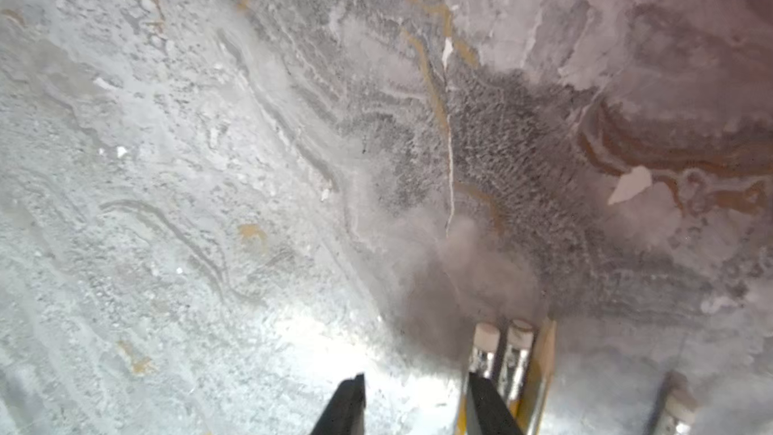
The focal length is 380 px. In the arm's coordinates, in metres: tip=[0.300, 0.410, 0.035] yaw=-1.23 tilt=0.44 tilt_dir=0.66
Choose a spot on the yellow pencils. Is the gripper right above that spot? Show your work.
Yellow pencils: pixel (516, 364)
Where the gripper would land: (432, 354)
Offset right in the picture ≈ 0.025 m
Offset up in the picture ≈ 0.000 m
Picture right, in the arm's axes = (cos(yaw), sin(yaw)) = (cos(-1.23), sin(-1.23)) = (0.334, -0.942)
Picture up, in the arm's axes = (-sin(yaw), cos(yaw)) = (0.942, 0.334)
Move = offset right * picture right + offset up * picture up = 0.025 * (0.334, -0.942) + 0.000 * (0.942, 0.334) = (0.008, -0.024) m
New position = tip + move = (0.300, 0.410) + (0.008, -0.024) = (0.308, 0.386) m
Distance to move = sqrt(0.008^2 + (-0.024)^2) = 0.025 m
Lined up (within 0.02 m)? 0.025 >= 0.02, so no
